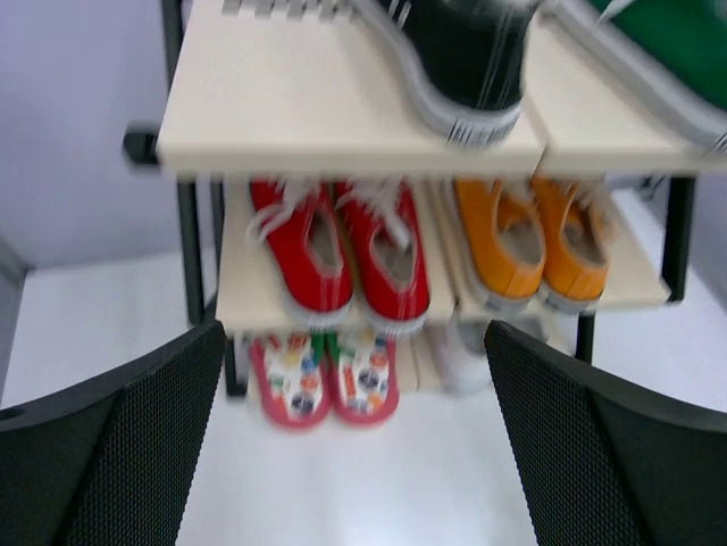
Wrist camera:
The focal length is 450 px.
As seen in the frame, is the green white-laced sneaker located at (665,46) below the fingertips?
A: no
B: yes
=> A
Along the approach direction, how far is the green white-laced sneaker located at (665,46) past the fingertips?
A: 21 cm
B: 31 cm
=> A
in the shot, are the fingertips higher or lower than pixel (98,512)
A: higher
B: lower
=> A
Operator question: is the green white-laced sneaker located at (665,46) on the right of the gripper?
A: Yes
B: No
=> A
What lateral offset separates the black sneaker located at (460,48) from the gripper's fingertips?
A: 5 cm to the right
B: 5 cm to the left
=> A
